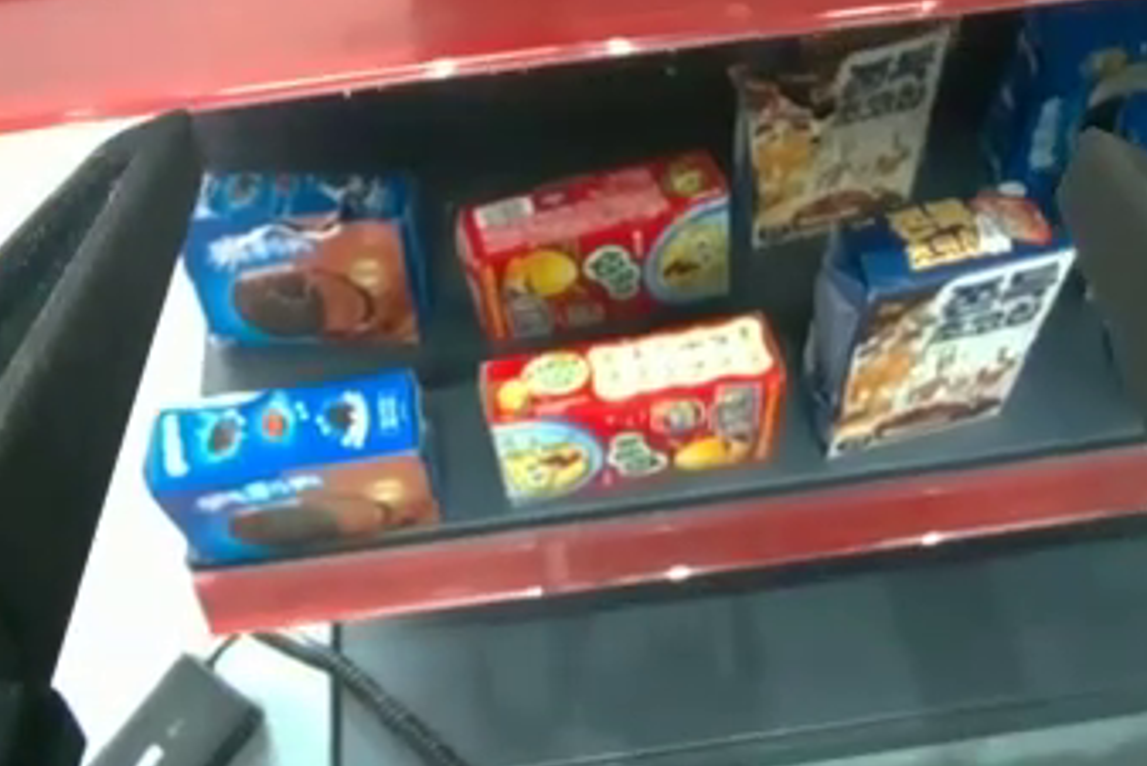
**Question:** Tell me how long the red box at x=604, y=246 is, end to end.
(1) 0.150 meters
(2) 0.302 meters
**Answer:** 1

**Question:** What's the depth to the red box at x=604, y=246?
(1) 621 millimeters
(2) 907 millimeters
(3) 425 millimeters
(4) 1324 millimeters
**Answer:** 1

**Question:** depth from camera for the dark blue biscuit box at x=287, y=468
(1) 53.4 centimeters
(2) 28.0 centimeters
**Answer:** 1

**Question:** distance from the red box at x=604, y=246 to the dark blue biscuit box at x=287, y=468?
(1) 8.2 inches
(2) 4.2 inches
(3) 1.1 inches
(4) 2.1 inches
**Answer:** 1

